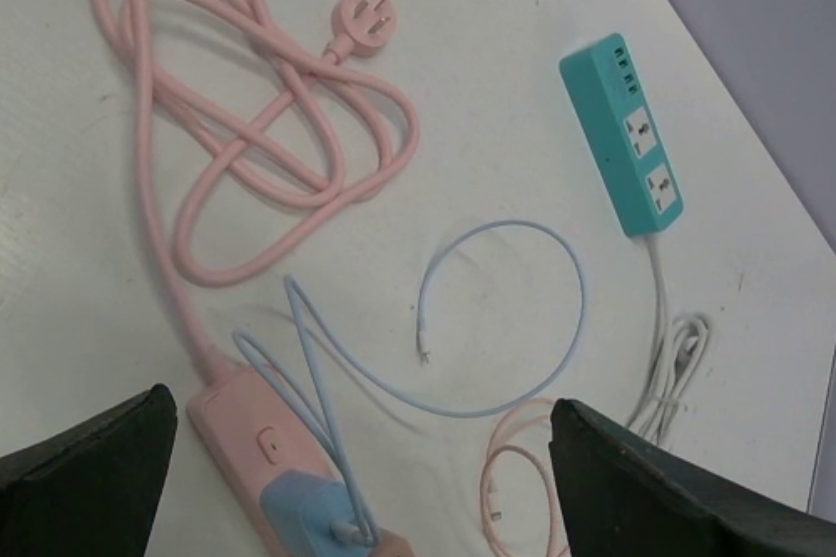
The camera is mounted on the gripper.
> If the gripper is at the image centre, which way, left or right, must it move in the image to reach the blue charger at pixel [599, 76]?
Right
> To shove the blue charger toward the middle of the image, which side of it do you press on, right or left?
Right
